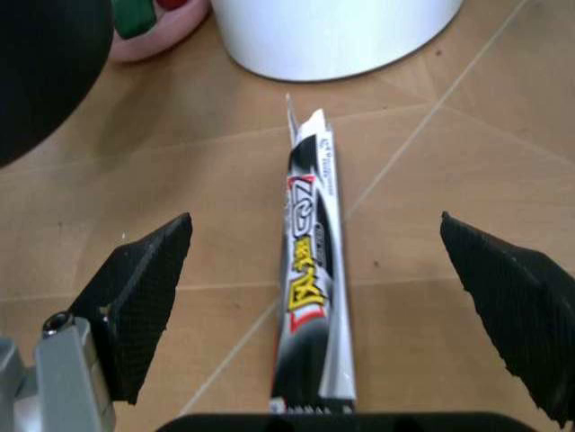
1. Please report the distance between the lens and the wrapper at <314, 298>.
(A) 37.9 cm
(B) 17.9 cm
B
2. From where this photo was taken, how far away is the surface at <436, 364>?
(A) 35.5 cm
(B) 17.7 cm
B
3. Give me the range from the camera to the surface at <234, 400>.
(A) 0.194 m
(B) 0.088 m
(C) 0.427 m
A
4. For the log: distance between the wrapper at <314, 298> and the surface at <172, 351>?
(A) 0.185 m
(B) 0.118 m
B
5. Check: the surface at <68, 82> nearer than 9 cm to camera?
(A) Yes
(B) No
B
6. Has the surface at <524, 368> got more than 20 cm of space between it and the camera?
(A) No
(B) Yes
A
